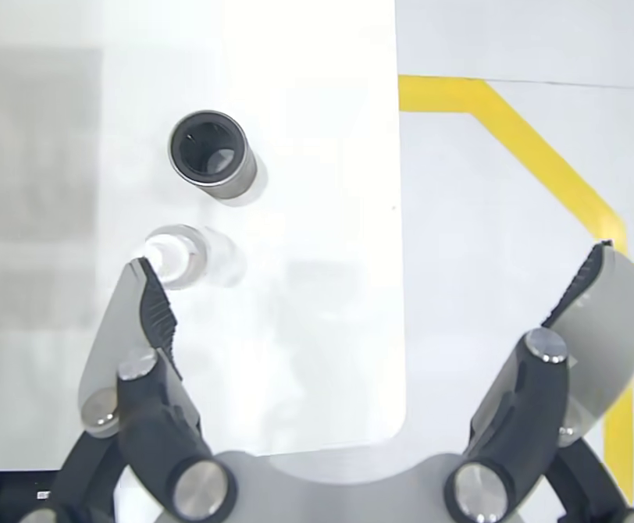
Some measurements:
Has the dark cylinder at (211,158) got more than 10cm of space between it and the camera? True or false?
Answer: True.
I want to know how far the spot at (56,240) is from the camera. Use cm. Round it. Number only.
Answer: 31
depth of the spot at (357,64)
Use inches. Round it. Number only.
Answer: 12
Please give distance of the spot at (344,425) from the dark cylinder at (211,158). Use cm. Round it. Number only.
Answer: 25
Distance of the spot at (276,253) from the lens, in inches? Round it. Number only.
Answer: 13
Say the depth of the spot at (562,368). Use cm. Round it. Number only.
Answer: 8
